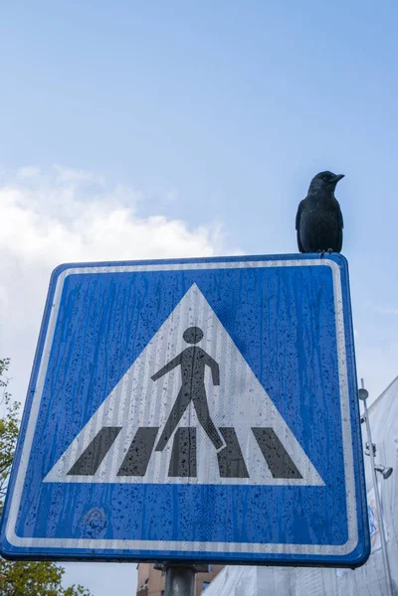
1. For this photo, is the black bird at <320, 216> or the metal sign pole at <181, 577> closer to the camera?
metal sign pole
2. For this photo, is pixel <202, 489> or pixel <324, 184> closer to the camera?
pixel <202, 489>
3. How long would a straight line from the metal sign pole at <181, 577> to the black bird at <320, 216> be? Report lengths in meters. Digits only.
1.02
4. Would you say pixel <58, 493> sits under 0.4 metres away from the camera?
No
